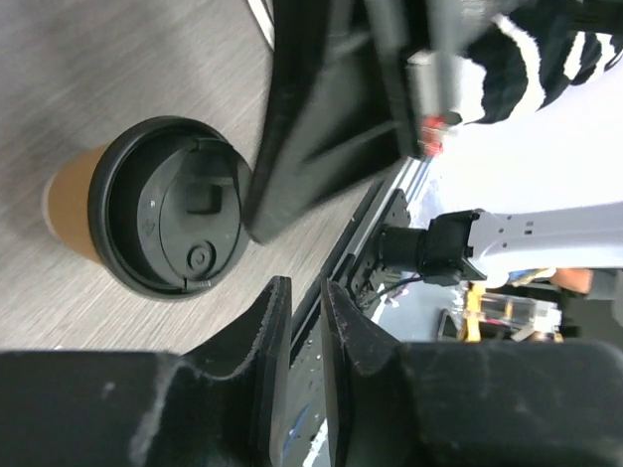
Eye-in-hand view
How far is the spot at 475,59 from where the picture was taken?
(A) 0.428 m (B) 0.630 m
(A) 0.428 m
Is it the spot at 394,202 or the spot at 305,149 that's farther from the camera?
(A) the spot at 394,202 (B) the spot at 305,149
(A) the spot at 394,202
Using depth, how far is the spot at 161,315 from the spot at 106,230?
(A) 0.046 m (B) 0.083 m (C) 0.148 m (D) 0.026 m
(C) 0.148 m
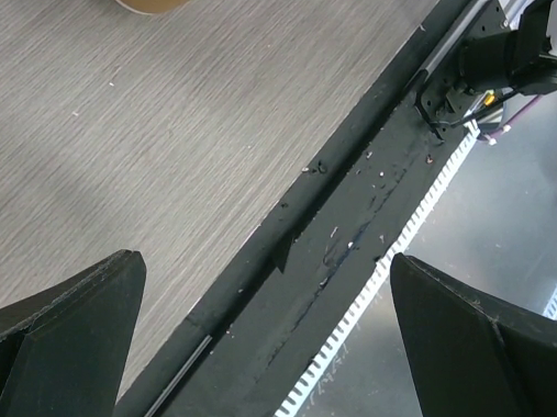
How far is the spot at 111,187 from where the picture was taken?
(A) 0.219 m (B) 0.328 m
(B) 0.328 m
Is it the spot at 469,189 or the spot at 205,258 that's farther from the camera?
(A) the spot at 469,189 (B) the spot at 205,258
(A) the spot at 469,189
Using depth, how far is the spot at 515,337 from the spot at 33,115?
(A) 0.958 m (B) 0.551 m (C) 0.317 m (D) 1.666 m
(C) 0.317 m
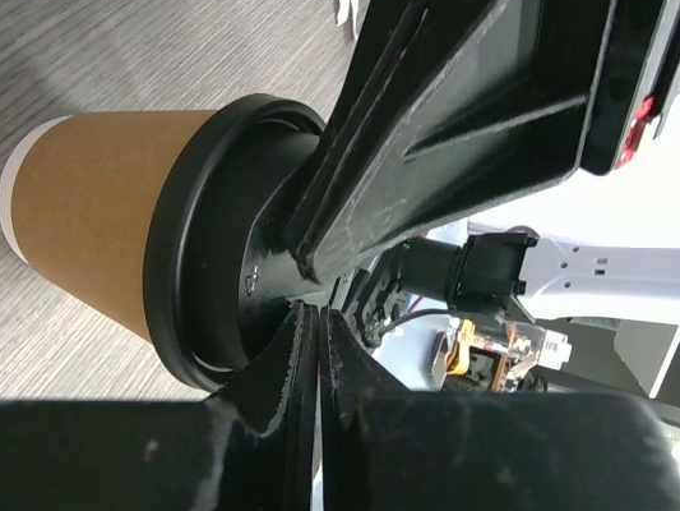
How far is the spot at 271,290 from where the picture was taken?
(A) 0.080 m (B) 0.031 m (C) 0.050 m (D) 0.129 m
(D) 0.129 m
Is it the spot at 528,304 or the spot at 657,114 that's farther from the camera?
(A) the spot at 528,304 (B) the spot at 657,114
(A) the spot at 528,304
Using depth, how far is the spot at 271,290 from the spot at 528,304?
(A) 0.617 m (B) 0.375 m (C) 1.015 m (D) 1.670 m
(B) 0.375 m
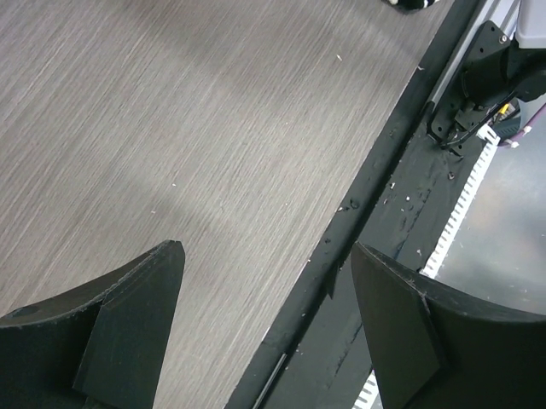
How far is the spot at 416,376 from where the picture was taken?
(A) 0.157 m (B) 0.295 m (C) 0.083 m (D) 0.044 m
(C) 0.083 m
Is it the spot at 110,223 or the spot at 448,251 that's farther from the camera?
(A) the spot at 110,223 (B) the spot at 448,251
(B) the spot at 448,251
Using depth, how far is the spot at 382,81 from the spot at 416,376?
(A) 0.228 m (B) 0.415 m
(B) 0.415 m
